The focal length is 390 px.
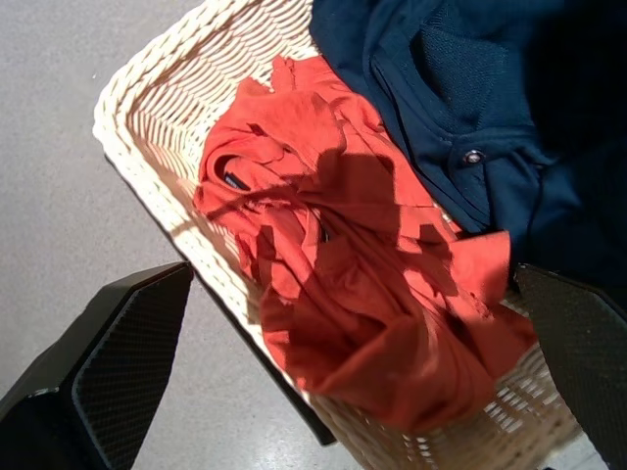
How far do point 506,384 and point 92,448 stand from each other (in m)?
0.245

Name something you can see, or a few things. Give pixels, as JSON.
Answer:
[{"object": "orange-red garment", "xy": [333, 284]}]

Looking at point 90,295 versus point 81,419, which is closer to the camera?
point 81,419

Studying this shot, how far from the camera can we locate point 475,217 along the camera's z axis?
238 mm

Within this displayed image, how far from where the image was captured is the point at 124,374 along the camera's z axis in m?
0.075

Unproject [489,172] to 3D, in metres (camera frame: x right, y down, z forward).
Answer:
(0.103, -0.038, 0.220)

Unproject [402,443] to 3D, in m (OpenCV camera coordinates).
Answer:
(0.053, 0.120, 0.224)

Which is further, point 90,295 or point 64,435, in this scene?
point 90,295

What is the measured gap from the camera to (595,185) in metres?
0.205

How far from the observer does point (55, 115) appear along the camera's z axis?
630 millimetres

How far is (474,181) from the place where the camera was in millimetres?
227

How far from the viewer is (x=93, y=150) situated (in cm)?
61.9

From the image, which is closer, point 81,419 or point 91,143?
point 81,419

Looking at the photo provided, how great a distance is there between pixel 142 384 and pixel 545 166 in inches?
8.85

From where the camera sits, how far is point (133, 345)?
0.257ft

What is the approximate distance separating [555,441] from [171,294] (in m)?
0.220

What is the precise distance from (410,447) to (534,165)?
0.178 m

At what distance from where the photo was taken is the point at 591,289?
0.259 feet
